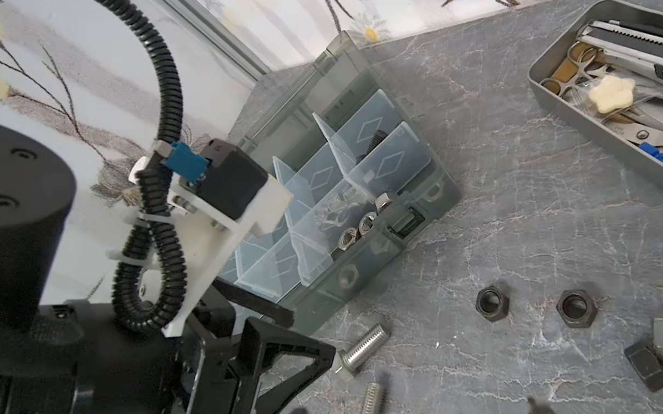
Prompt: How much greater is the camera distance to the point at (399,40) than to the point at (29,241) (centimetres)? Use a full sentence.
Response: From the camera, the point at (399,40) is more distant than the point at (29,241) by 36.1 cm.

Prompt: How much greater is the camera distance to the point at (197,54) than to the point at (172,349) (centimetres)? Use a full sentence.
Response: From the camera, the point at (197,54) is more distant than the point at (172,349) by 55.9 cm.

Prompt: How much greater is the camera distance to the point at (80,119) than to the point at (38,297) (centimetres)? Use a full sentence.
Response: From the camera, the point at (80,119) is more distant than the point at (38,297) by 51.8 cm.

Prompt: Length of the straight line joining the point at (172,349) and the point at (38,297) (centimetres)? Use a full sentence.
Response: The estimated distance from the point at (38,297) to the point at (172,349) is 6.3 cm.

